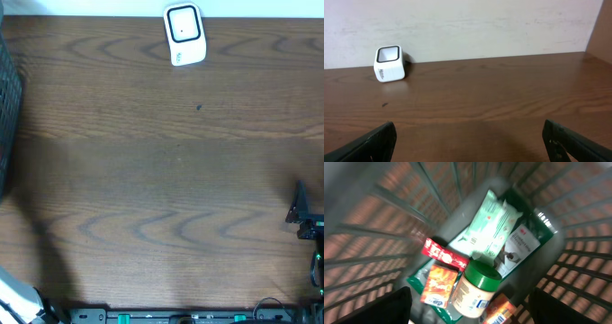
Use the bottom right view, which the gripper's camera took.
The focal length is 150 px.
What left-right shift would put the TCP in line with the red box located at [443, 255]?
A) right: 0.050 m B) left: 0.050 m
B) left: 0.050 m
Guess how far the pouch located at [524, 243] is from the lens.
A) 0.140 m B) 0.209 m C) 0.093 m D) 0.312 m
D) 0.312 m
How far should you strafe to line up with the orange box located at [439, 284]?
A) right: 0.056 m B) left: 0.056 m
B) left: 0.056 m
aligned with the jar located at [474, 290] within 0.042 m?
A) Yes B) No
B) No
